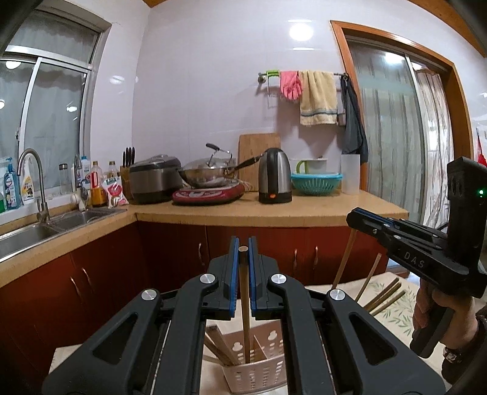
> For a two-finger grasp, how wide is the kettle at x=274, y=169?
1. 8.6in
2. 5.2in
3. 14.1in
2. 5.2in
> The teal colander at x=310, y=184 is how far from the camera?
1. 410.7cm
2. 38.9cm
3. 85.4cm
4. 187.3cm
3. 85.4cm
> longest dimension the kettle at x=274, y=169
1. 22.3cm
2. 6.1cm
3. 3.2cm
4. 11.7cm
1. 22.3cm
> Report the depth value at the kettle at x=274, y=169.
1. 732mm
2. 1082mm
1. 732mm
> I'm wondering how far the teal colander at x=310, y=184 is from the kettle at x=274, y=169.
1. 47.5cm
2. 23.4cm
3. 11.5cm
2. 23.4cm
